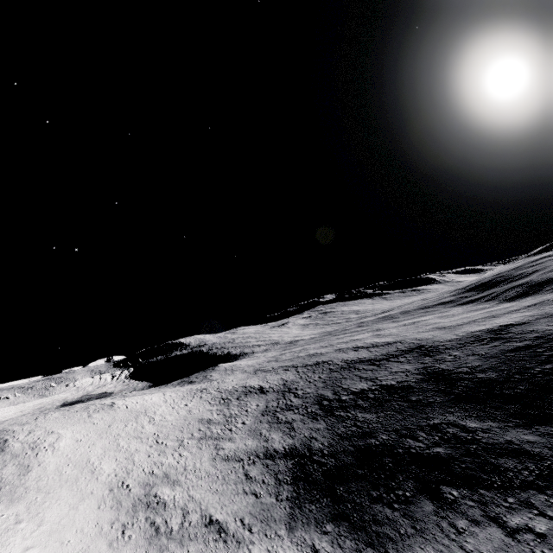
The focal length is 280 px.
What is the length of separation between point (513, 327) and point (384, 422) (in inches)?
1662

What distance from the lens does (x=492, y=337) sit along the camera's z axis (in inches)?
2379

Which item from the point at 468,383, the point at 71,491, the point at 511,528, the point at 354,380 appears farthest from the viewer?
the point at 354,380

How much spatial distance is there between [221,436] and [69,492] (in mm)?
22590

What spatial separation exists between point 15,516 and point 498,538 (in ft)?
160

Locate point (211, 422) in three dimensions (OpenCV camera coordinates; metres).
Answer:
(-13.48, 30.26, 57.12)

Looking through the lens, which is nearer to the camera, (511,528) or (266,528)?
(511,528)

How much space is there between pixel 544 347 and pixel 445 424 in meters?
24.8

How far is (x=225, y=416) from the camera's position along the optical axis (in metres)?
59.7

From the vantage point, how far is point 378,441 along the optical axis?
130 ft

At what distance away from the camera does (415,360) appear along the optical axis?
63.4 metres

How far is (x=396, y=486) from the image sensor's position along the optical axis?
30.9m

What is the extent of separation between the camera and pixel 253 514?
108 feet

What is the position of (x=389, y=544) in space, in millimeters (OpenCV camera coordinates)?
(10100, 24030, 24766)

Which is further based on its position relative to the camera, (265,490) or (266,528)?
(265,490)

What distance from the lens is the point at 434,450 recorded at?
3394 centimetres

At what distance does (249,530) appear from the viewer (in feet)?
102

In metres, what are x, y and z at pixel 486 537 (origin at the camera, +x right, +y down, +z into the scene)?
(16.71, 20.77, 22.05)

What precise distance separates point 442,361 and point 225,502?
47938 millimetres

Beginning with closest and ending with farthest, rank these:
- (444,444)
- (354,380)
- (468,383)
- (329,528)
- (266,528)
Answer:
(329,528)
(266,528)
(444,444)
(468,383)
(354,380)

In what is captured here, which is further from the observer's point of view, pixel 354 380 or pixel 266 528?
pixel 354 380

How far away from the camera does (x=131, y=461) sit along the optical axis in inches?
1725

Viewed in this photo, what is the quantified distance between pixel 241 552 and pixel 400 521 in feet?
53.4
